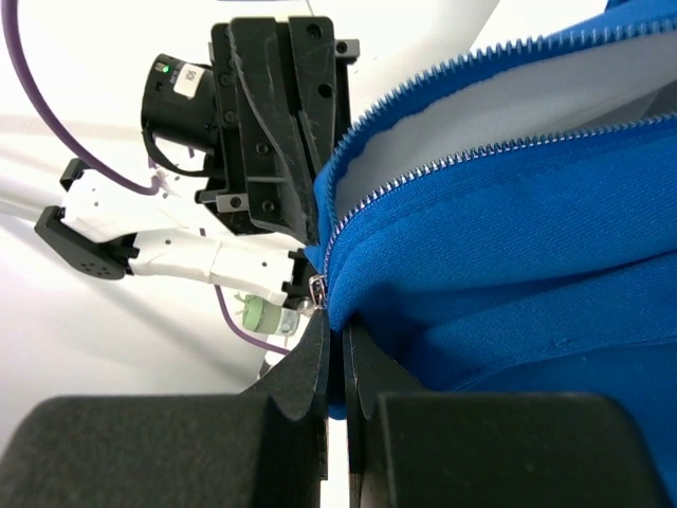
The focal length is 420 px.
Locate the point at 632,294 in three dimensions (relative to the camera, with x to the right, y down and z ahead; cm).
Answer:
(8.7, 1.1, 12.6)

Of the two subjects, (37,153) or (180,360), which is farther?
(180,360)

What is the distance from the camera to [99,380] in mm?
1197

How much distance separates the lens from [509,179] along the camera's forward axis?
0.353 feet

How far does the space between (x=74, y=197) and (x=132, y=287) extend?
2.105 ft

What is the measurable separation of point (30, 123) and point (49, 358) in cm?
68.1

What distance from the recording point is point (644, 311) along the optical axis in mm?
127

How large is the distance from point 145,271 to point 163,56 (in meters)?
0.294

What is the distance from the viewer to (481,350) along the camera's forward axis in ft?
0.442

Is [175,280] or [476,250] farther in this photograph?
[175,280]

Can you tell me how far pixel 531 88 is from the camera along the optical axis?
0.112 meters

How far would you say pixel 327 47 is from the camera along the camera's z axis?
208mm

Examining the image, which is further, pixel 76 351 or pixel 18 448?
pixel 76 351

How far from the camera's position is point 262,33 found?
0.203m

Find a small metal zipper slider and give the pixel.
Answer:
(315, 289)

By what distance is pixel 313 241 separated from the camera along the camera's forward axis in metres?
0.161

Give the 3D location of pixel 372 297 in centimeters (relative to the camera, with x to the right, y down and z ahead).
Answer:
(0.8, 1.2, 12.5)

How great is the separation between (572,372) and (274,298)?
442 millimetres
